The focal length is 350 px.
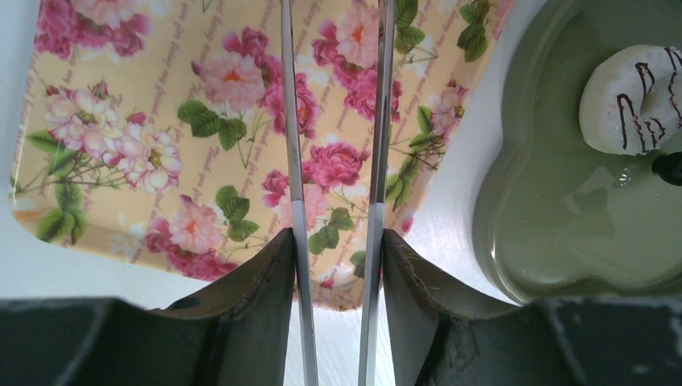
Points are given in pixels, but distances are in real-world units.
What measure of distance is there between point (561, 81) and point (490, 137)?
5.7cm

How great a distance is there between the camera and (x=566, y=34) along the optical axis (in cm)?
21.5

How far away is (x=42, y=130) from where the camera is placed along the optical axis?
0.572ft

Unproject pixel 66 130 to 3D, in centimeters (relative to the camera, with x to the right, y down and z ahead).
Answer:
(-14.7, -3.4, 18.1)

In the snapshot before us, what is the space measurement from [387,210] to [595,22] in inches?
6.96

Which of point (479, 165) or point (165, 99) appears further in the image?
point (479, 165)

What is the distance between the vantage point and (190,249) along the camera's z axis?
21.4cm

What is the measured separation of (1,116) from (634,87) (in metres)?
0.350

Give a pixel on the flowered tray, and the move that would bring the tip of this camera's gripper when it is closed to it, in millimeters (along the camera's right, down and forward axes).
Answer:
(121,129), offset (-119, -53, 36)

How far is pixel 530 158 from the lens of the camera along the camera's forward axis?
228mm

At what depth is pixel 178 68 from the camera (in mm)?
181

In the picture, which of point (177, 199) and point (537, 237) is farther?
point (537, 237)

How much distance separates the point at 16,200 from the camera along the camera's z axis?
0.176m

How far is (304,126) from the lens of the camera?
202 mm

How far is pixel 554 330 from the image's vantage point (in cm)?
3.2

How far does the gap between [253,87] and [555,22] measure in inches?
7.11

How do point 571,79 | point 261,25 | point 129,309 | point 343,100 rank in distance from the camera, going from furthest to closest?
point 571,79 > point 343,100 > point 261,25 > point 129,309

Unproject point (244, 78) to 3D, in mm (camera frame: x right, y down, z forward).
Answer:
(-54, -63, 188)

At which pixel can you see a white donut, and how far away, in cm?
[631,88], 20.5 cm
